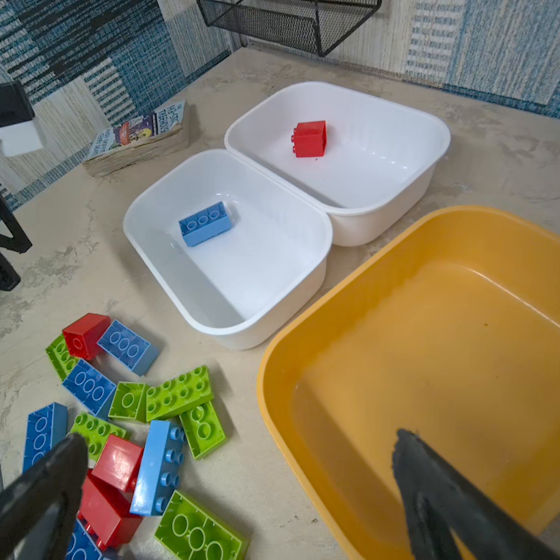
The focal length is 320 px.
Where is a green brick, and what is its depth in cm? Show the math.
Pixel: (181, 393)
Edges: (146, 409), (209, 382)
Size in pixels = sqrt((209 - 146)^2 + (409 - 382)^2) = 69 px
Actual size: about 6.5 cm
Depth = focal length * actual size / size in pixels = 320 * 6.5 / 69 = 30.1 cm
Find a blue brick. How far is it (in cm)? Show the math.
Pixel: (162, 453)
Edges: (140, 464), (177, 473)
Size in pixels = sqrt((177 - 140)^2 + (473 - 464)^2) = 38 px
Actual size: about 3.1 cm
Depth = focal length * actual size / size in pixels = 320 * 3.1 / 38 = 26.1 cm
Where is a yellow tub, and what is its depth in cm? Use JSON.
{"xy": [489, 339], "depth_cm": 26.1}
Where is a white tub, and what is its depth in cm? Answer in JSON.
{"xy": [364, 183], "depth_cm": 39.1}
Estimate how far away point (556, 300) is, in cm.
24.5
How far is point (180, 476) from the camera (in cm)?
27.6
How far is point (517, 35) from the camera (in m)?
0.377
